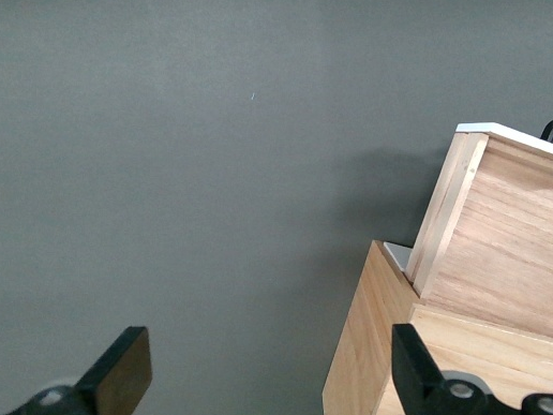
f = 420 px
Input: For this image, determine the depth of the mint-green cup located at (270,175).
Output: no mint-green cup in view
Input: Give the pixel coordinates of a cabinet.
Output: (467,361)
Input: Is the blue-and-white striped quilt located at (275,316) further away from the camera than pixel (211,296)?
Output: not in view
